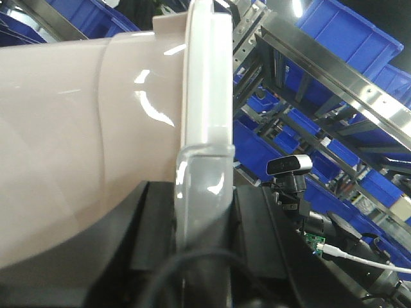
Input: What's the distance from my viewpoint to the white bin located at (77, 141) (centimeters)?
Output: 14.0 centimeters
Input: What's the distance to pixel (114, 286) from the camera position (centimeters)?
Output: 6.9 centimeters
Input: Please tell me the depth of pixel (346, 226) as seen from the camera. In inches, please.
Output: 21.3 inches
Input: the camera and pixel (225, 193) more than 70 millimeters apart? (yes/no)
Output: yes
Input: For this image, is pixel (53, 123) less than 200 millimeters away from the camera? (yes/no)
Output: yes
